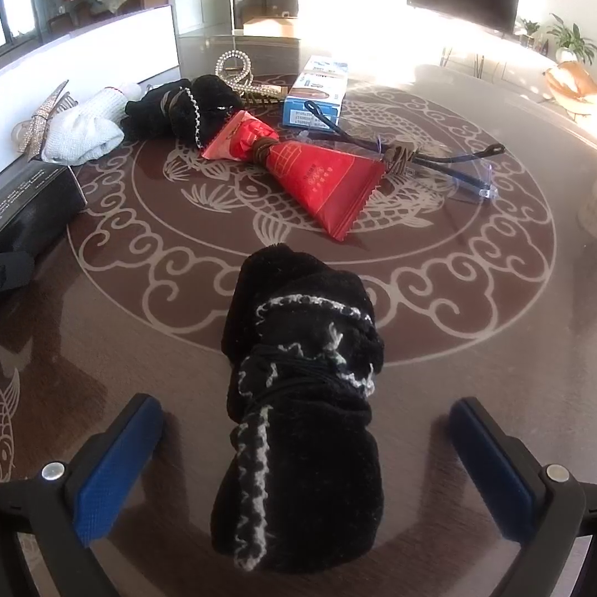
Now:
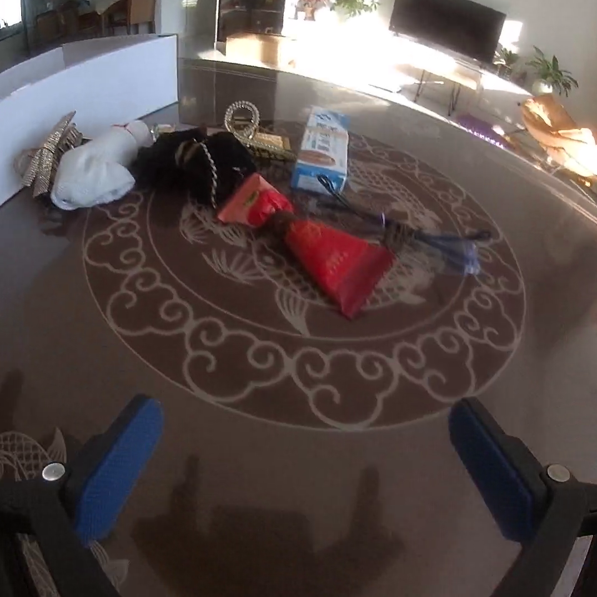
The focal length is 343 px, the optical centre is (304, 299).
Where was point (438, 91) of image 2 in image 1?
[461, 64]
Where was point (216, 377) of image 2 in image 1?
[176, 307]
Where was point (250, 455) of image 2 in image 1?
[202, 394]
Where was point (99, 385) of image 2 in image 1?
[60, 322]
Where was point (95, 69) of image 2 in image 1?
[90, 42]
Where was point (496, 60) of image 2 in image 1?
[517, 31]
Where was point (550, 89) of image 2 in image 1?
[573, 57]
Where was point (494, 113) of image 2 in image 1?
[519, 83]
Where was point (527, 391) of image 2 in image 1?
[563, 331]
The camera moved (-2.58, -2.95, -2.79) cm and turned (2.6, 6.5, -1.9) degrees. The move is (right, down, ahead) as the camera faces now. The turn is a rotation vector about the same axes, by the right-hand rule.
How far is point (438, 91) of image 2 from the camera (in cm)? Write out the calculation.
Same point in image 1: (461, 64)
Lens distortion: too large to triangulate
Depth by eye: about 215.1 cm
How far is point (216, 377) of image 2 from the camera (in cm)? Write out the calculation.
Same point in image 1: (176, 307)
Lens distortion: too large to triangulate
Depth by eye: about 15.3 cm
